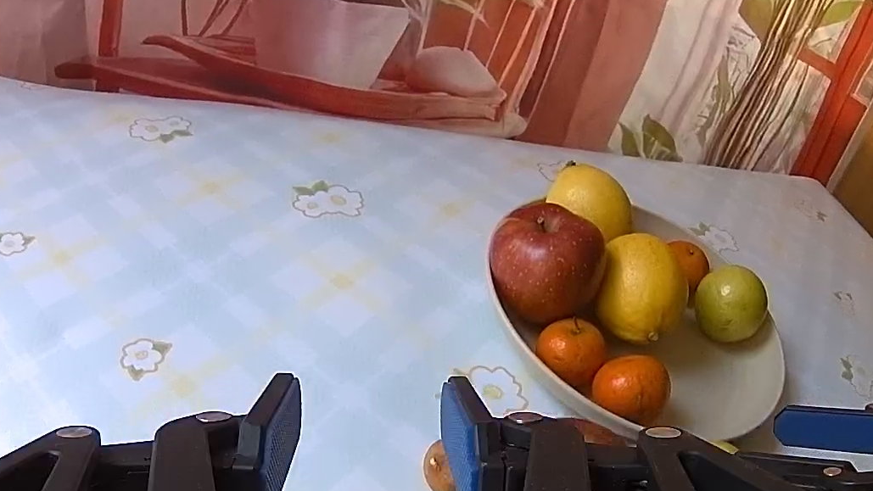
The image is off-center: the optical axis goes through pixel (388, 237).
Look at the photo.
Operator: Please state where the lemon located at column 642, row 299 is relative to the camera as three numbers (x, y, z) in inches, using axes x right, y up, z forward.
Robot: 5.6, -1.2, 12.0
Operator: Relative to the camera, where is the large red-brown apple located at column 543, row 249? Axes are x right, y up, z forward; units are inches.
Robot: 3.4, -0.2, 11.9
